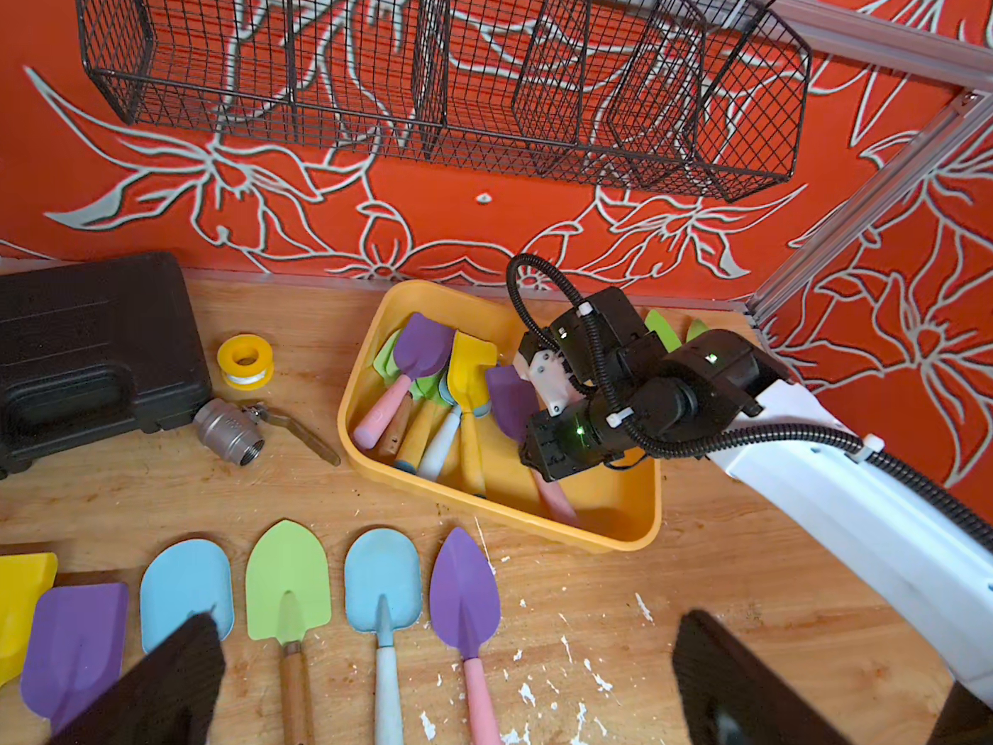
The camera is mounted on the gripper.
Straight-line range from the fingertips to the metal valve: 43.2 cm.
